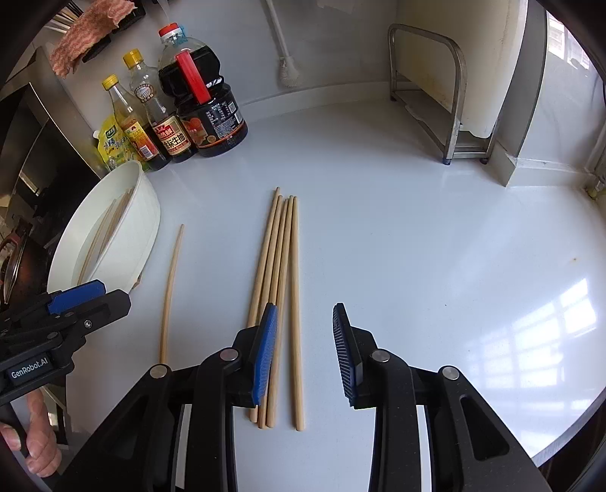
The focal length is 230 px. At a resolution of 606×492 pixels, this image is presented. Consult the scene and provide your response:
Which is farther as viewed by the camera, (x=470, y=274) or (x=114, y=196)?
(x=114, y=196)

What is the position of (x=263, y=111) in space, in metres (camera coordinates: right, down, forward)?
(-0.080, -0.283, 0.379)

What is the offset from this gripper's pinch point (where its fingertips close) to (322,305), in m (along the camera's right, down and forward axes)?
(0.014, 0.005, 0.069)

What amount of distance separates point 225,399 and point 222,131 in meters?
0.380

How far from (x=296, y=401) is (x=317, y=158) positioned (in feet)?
0.934

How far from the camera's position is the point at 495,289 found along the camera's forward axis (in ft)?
0.542

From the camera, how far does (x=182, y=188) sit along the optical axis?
33.6 centimetres

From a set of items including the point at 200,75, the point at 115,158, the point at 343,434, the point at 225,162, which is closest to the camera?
the point at 343,434

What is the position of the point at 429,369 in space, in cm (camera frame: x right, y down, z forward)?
(10.0, 9.0, 15.2)

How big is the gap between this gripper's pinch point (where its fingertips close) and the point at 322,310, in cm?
7.0

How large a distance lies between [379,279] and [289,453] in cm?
17.1

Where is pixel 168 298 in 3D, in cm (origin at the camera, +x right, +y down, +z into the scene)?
(-15.8, 4.7, 23.4)

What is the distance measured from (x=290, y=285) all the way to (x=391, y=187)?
0.514 ft

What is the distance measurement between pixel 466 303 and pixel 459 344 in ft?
0.123

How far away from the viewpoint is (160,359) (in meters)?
0.199

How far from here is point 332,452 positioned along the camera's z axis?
0.443 feet

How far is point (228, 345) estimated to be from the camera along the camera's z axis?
0.647 feet

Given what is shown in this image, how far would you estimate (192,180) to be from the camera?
1.115ft

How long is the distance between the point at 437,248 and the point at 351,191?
4.49 inches

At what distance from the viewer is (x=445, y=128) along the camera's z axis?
0.252 m

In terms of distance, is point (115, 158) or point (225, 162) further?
point (115, 158)

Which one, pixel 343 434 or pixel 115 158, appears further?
pixel 115 158

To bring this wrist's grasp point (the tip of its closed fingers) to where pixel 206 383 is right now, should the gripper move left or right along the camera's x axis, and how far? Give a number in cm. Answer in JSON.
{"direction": "left", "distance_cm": 3.2}

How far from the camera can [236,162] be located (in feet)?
1.088

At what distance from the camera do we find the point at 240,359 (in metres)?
0.076

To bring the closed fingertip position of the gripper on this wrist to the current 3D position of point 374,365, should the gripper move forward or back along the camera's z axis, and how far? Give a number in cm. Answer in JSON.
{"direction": "back", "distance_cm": 5.6}

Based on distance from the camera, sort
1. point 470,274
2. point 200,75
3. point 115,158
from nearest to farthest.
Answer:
point 470,274, point 200,75, point 115,158
